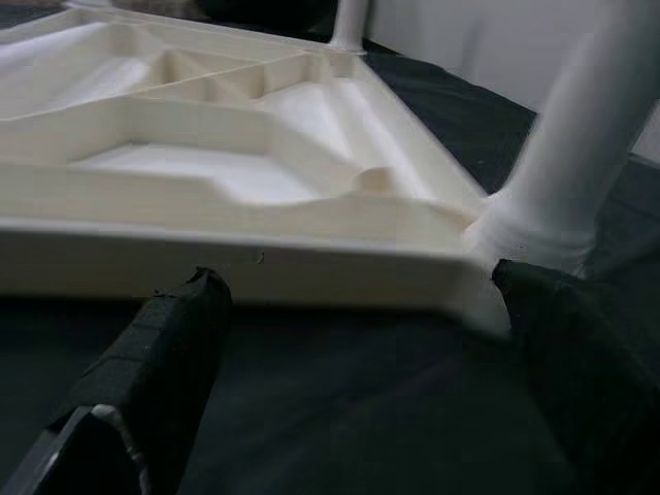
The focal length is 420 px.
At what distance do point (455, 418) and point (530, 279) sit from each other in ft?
0.273

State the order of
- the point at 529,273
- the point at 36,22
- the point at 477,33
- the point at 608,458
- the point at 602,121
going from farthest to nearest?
the point at 477,33
the point at 36,22
the point at 602,121
the point at 529,273
the point at 608,458

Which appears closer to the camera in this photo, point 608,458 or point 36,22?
point 608,458

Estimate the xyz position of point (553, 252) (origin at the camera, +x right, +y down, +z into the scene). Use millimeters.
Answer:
(85, 2, 162)

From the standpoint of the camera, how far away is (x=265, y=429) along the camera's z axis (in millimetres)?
133

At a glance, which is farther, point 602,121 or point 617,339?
point 602,121

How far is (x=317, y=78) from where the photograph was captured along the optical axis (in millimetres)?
483

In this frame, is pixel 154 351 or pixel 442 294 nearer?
pixel 154 351

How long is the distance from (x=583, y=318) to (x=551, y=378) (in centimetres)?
1.5

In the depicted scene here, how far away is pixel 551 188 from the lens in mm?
157

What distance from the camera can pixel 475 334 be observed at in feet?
0.612

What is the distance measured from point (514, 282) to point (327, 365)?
8.7 cm

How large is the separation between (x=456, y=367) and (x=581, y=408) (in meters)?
0.103

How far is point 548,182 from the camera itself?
15.7cm

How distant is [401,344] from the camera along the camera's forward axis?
0.176 meters

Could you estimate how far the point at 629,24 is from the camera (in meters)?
0.129

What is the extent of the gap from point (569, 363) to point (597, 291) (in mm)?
14

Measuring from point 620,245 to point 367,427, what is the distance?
0.779 ft

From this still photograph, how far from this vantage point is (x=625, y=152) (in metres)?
0.148

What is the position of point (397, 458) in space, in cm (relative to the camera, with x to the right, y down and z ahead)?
(2.1, 6.8, 13.4)

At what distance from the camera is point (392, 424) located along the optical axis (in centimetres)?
14.5

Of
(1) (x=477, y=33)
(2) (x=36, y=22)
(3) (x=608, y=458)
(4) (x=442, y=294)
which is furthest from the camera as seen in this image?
(1) (x=477, y=33)

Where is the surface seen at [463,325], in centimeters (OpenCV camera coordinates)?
(5.9, 3.5, 19.0)
